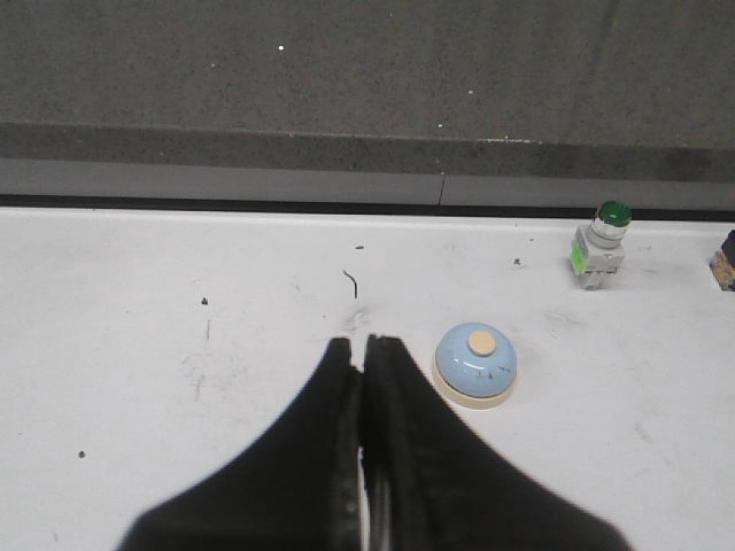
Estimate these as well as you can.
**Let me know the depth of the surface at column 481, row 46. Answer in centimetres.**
60.9

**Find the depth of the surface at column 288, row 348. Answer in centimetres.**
44.1

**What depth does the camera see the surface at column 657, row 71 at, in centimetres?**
58.4

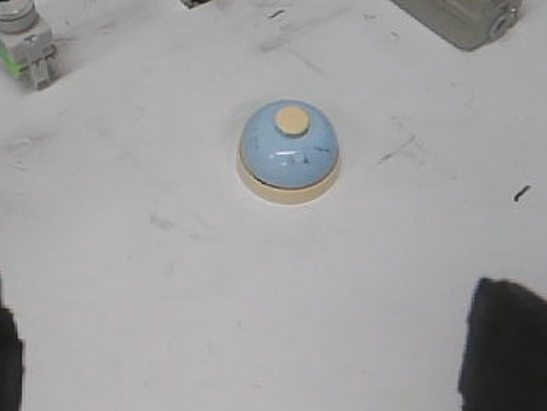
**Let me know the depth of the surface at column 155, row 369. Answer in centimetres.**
40.0

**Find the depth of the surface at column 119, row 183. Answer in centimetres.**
46.2

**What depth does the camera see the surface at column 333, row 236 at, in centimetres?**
44.8

